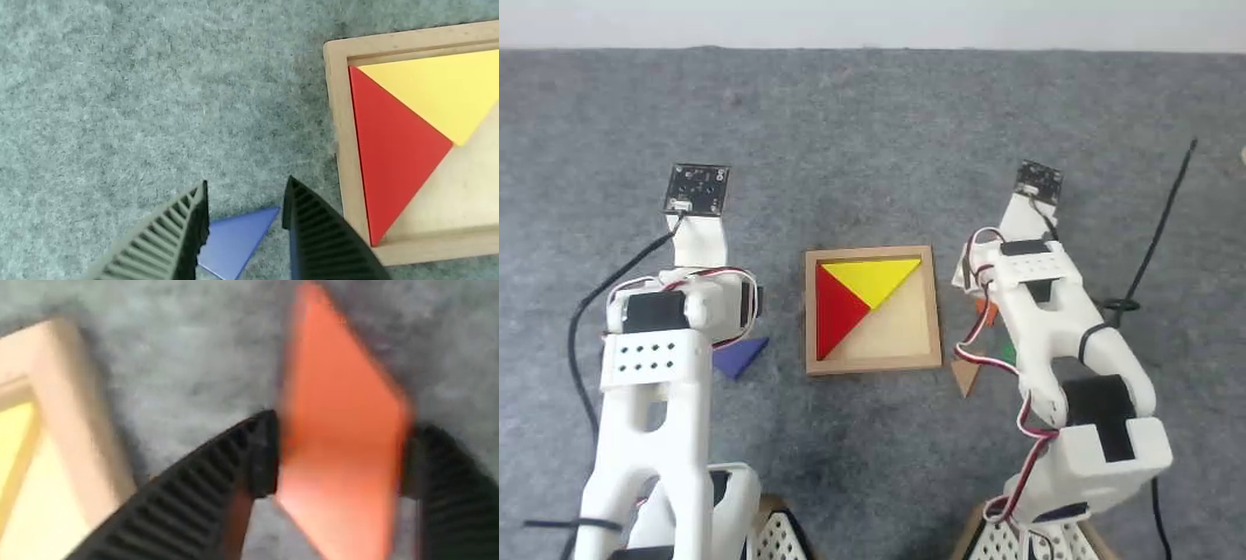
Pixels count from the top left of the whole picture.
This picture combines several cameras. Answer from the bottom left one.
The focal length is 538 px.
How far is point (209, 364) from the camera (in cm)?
12.5
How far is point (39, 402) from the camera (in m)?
0.126
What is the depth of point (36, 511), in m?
0.138
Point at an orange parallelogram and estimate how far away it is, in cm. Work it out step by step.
Location: (336, 475)
Edges: (282, 438), (401, 456)
Size in pixels = √((401 - 282)² + (456 - 438)²) = 120 px
Real size ≈ 2.6 cm
Depth = focal length × real size / size in pixels = 538 × 2.6 / 120 = 11.7 cm
